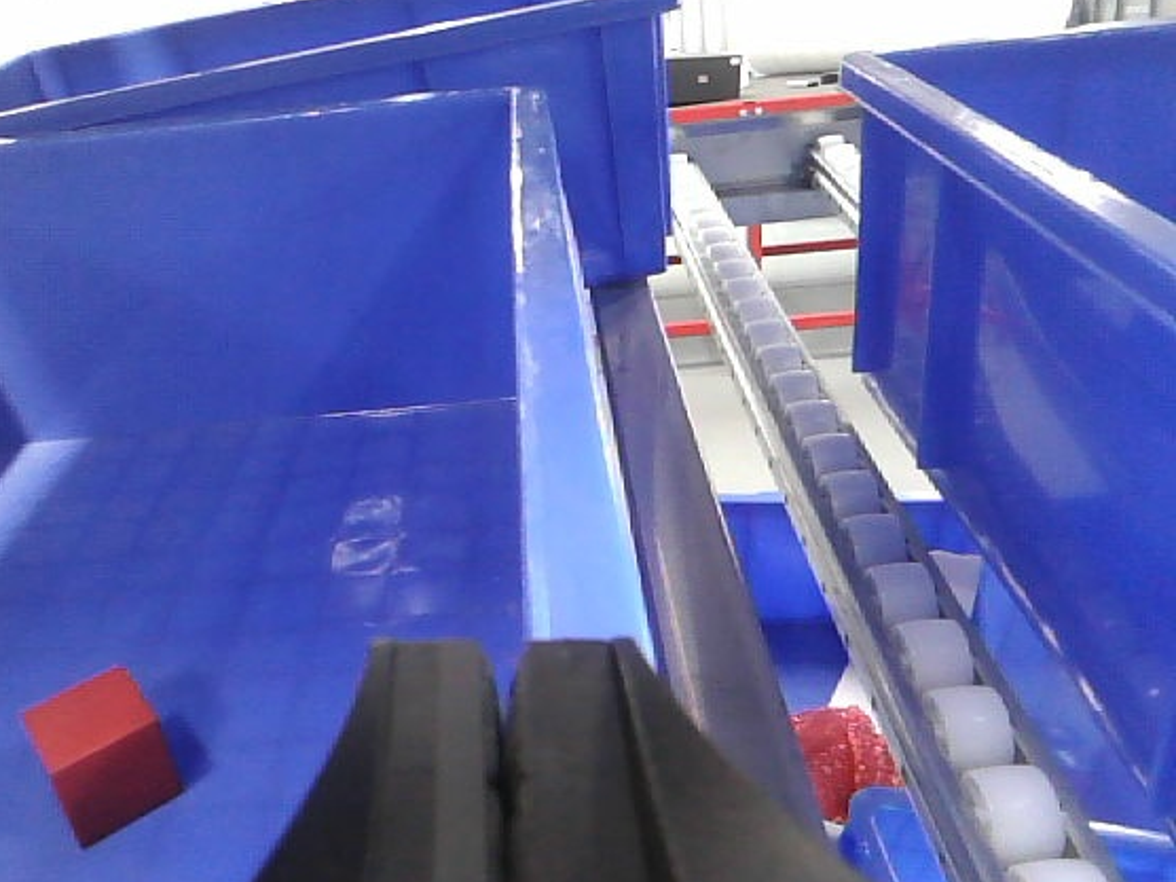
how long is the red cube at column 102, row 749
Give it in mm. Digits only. 48
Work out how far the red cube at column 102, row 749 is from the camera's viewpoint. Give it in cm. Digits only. 33.4
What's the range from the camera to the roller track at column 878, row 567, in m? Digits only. 0.430
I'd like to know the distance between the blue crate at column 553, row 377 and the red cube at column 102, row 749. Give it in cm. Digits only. 20.3
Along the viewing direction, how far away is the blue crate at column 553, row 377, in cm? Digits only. 23.6
